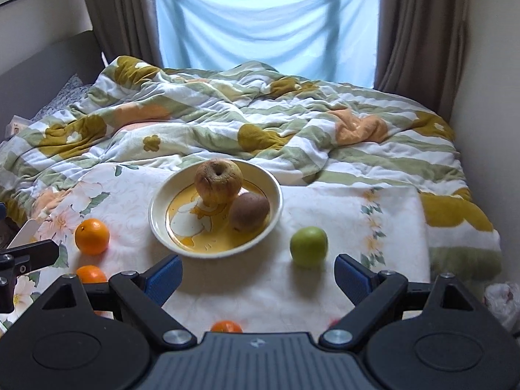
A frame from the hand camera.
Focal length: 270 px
camera-frame move from the small orange at (92,234) to the small green apple at (308,244): 29 cm to the right, 0 cm down and 2 cm back
If the plate at (259,180) were picked up and set down at the small orange at (92,234), it would have traveled across the image to the left.
The small orange at (92,234) is placed, relative to the kiwi, to the left in this shot.
Looking at the image, the plate at (259,180) is positioned relative to the small green apple in this vertical direction: up.
